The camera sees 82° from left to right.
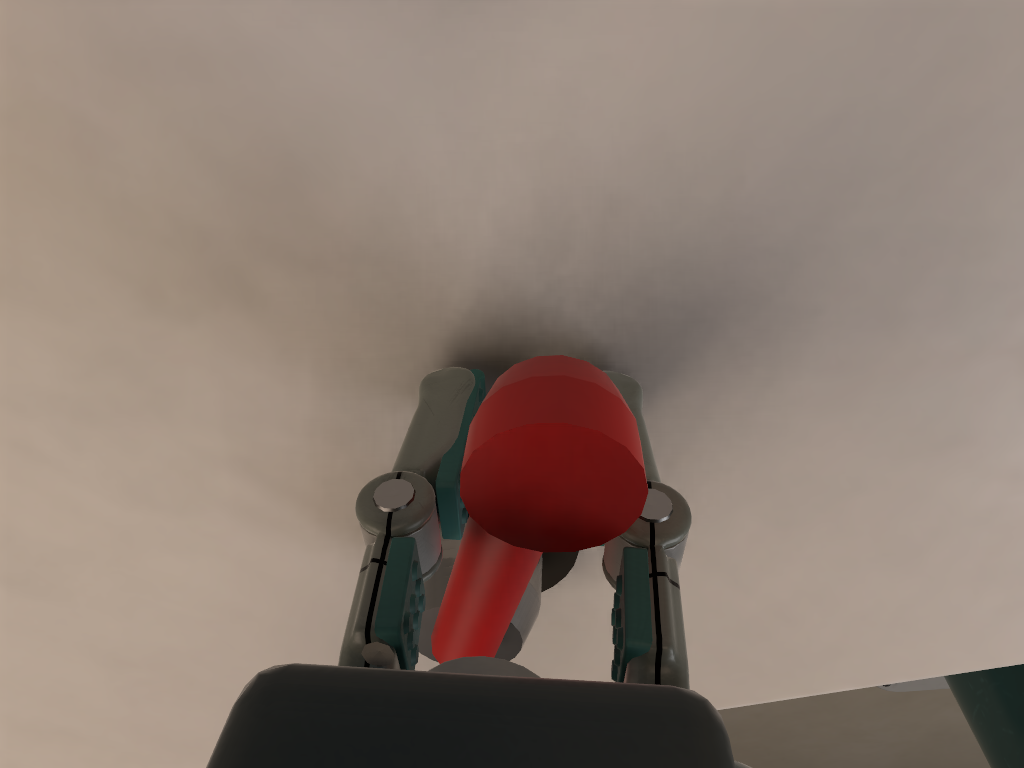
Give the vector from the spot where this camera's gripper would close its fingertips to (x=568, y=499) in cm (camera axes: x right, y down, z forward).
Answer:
(0.5, 0.6, -3.8)

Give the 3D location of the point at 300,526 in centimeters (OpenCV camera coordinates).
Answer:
(-6.0, 4.0, 16.6)

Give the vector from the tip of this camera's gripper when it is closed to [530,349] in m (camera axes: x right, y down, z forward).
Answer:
(0.001, -0.017, 0.005)

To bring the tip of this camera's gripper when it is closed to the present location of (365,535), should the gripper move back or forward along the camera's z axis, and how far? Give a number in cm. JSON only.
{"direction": "back", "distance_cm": 2.5}

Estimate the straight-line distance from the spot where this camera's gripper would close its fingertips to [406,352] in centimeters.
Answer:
3.2

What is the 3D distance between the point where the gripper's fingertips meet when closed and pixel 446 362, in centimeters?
2.4

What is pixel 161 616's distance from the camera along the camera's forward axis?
20.0 cm

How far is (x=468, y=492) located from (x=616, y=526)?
2.2 centimetres

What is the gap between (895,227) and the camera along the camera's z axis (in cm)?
10.4

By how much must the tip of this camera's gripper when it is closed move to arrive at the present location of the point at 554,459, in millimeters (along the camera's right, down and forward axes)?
(2, 0, -42)

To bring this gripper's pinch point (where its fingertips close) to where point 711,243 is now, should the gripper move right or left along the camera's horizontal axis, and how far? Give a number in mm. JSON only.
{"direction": "right", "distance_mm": 33}

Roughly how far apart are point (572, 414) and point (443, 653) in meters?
0.084

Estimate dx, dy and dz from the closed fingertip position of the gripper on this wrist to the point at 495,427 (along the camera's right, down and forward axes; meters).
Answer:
(-0.006, -0.004, -0.043)

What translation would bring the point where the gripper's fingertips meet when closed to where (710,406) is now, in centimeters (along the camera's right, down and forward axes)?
(4.1, -0.5, 1.1)

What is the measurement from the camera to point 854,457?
0.448ft

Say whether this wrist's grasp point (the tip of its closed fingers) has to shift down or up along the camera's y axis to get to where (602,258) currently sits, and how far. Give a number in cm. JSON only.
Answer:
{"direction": "up", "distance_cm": 3.4}

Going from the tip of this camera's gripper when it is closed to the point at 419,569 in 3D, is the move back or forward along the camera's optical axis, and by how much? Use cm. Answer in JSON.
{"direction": "back", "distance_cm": 3.1}

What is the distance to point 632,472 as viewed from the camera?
3.06 inches

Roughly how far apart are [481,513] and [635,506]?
0.022 metres

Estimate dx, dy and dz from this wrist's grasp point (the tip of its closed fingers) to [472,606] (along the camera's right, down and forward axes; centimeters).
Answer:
(-1.1, 3.5, -0.2)
